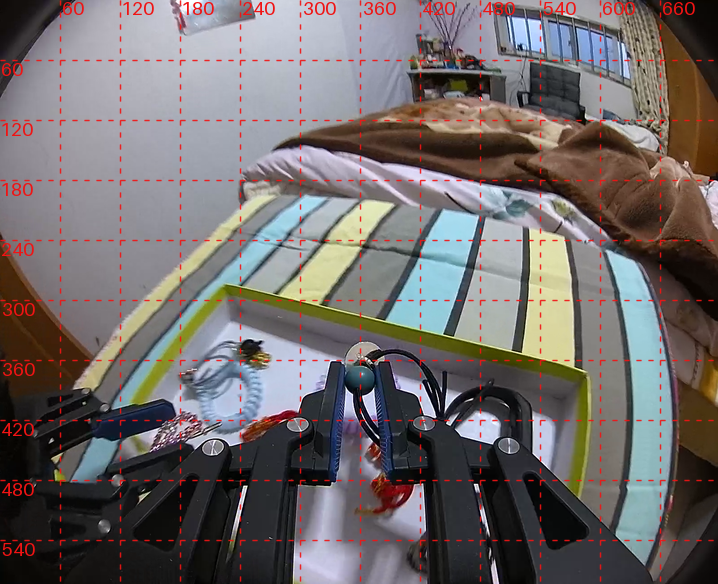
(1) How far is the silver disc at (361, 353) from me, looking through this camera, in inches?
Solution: 5.1
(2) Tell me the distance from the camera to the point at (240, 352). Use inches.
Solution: 7.5
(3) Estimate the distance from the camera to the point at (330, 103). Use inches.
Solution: 54.0
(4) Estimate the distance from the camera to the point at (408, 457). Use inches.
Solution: 2.7
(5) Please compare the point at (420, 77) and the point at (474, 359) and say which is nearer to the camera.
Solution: point at (474, 359)
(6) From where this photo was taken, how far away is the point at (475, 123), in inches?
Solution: 26.4
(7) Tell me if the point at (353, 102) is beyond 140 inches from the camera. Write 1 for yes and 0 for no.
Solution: 0
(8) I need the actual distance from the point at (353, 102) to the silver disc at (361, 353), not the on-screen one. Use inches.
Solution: 75.5
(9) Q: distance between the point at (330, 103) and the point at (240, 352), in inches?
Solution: 67.9
